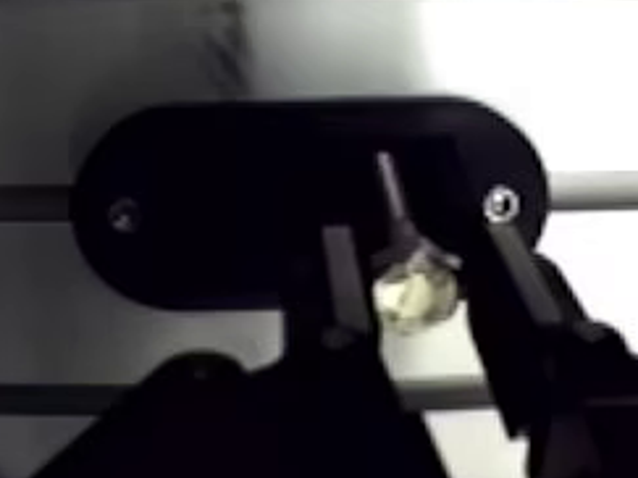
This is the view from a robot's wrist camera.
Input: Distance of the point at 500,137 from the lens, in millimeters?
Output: approx. 217 millimeters
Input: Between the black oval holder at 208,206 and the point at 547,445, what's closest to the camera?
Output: the point at 547,445
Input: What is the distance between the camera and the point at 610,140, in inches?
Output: approx. 8.9 inches
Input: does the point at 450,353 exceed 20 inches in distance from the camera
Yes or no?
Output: no
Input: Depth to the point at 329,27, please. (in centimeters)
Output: approx. 21.5 centimeters
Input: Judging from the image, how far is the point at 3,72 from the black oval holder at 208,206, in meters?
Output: approx. 0.055 meters
